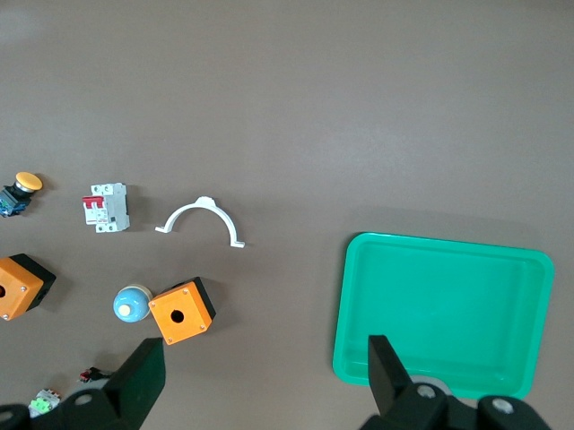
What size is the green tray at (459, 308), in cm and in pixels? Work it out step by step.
True size ≈ 33.0 cm
Edge pixels: (340, 303), (542, 329)
Apparent size = √((542 - 340)² + (329 - 303)²) = 204 px
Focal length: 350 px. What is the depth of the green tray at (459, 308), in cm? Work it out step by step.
Distance from the camera = focal length × true size / apparent size = 350 × 33.0 / 204 = 56.6 cm
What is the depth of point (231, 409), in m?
0.633
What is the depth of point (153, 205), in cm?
59.5
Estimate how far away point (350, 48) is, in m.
0.549
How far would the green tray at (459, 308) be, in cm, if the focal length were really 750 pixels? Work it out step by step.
Distance from the camera = focal length × true size / apparent size = 750 × 33.0 / 204 = 121.3 cm
